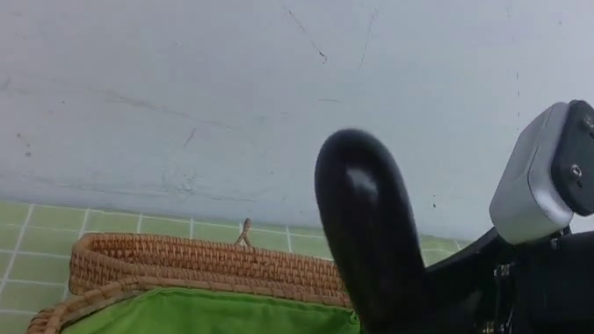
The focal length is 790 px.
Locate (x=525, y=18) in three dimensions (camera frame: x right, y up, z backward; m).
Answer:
(0.210, 0.136, -0.724)

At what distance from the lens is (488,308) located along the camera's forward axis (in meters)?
0.340

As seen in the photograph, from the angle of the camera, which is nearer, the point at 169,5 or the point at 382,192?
the point at 382,192

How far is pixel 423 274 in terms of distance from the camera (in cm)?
36.9

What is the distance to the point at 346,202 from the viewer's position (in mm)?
347

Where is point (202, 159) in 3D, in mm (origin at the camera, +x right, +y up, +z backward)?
(-89, 7, -771)

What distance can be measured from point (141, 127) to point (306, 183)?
167 millimetres

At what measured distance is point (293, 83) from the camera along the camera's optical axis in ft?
2.422

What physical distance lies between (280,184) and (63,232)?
206mm

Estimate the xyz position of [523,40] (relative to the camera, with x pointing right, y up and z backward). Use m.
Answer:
(0.211, 0.118, -0.736)

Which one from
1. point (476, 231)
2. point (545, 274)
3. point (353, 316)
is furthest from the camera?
point (476, 231)

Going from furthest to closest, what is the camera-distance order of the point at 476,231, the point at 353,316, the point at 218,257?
1. the point at 476,231
2. the point at 218,257
3. the point at 353,316

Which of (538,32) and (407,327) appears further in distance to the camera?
(538,32)

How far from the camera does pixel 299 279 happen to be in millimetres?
679

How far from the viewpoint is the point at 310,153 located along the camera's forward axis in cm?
78.1

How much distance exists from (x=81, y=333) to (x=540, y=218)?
27.9 centimetres

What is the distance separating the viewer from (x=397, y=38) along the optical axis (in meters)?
0.724

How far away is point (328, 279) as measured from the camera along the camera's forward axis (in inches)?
26.75

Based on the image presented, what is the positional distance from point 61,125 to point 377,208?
1.525 ft

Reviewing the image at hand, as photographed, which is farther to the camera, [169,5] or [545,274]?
[169,5]

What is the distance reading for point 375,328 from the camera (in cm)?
37.3

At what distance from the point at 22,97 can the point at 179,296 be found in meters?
0.312

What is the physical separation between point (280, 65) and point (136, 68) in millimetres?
125
